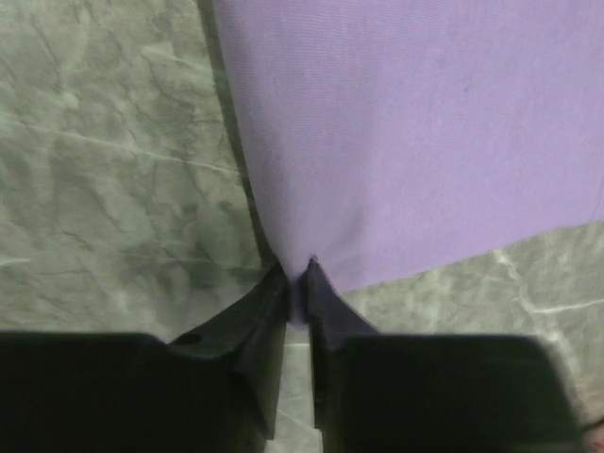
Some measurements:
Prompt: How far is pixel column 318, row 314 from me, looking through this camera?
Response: 0.093 meters

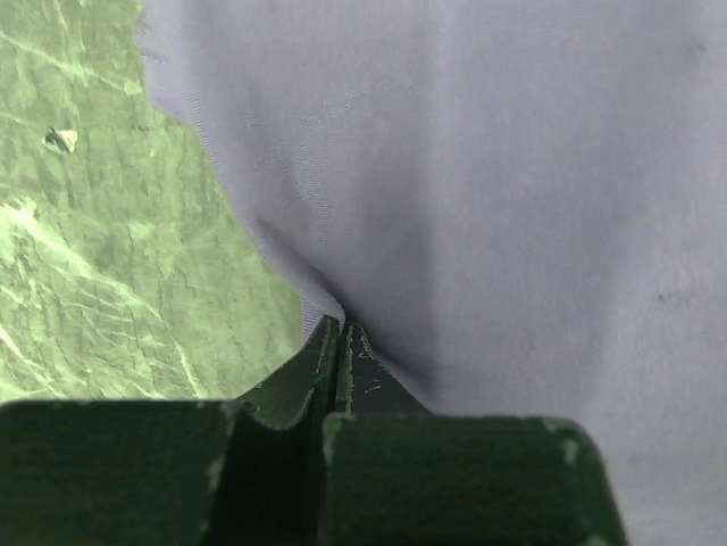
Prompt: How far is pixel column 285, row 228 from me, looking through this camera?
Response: 0.157 meters

